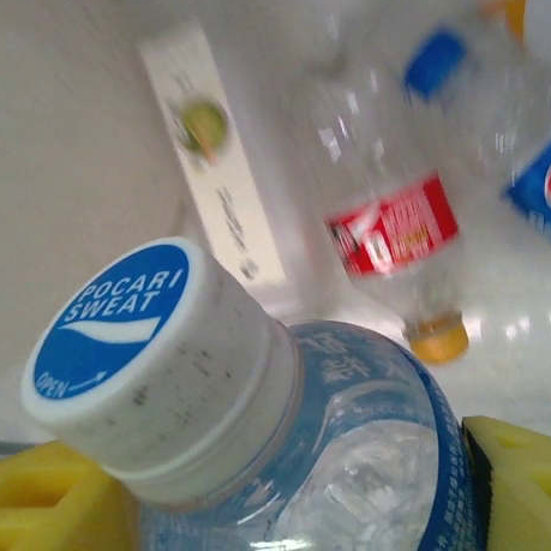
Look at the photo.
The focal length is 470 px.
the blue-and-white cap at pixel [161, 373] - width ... 3.7 cm
